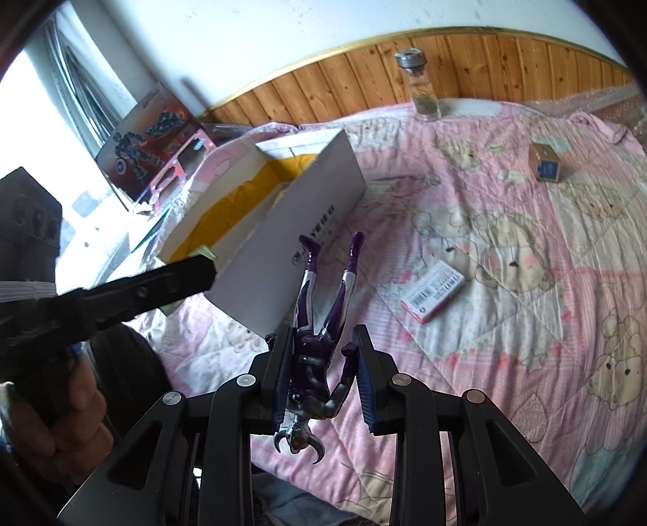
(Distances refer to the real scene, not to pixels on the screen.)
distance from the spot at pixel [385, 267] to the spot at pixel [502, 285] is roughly 14.9 cm
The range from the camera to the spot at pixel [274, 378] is 8.1 cm.
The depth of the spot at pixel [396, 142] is 47.9 cm.
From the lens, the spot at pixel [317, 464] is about 19.6 cm away.
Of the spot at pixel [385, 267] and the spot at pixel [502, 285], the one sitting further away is the spot at pixel [385, 267].
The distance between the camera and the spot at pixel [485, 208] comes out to 28.9 cm.
